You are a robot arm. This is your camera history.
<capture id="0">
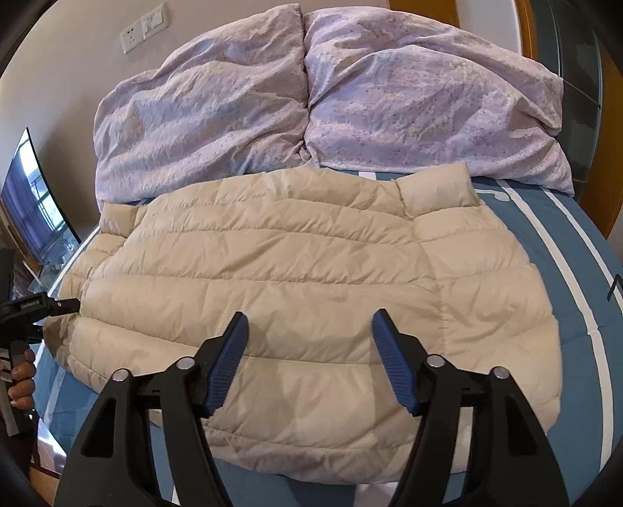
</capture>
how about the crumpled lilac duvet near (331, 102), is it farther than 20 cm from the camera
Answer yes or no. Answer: Yes
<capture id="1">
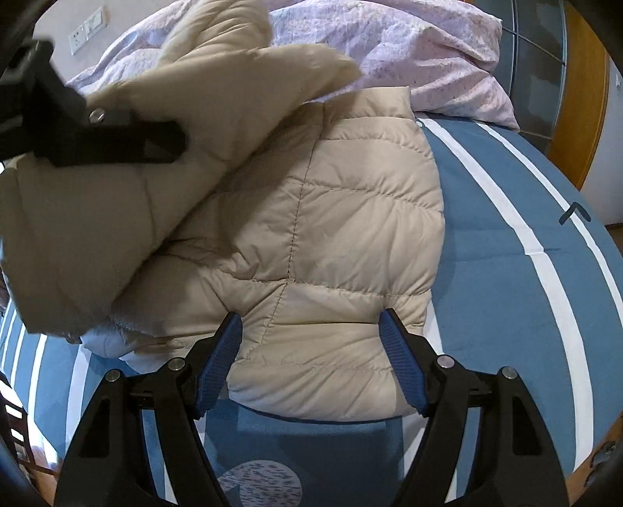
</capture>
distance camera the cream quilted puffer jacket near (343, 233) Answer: About 10.2 cm
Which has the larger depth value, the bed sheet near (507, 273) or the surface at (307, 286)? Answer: The bed sheet near (507, 273)
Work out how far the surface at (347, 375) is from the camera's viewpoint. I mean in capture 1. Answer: About 9.0 cm
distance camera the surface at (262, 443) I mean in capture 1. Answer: About 9.0 cm
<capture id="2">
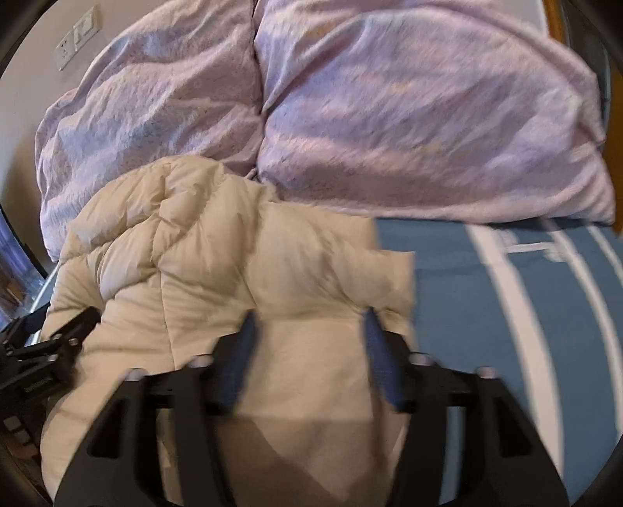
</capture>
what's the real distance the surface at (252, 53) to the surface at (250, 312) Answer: About 28.4 cm
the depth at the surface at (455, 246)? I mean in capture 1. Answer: About 15.1 cm
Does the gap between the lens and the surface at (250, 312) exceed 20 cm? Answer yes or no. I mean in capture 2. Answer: No
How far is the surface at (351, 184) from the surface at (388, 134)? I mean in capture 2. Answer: About 6.1 cm
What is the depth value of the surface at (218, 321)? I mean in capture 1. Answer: About 10.1 cm
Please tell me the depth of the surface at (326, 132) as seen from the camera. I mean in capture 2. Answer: About 21.0 cm
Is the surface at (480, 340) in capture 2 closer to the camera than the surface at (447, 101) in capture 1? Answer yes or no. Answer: Yes
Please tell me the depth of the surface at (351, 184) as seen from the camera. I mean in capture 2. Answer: About 22.5 cm
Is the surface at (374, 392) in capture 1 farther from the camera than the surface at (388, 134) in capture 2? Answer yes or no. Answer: No
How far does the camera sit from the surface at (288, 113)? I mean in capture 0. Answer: About 37.5 cm
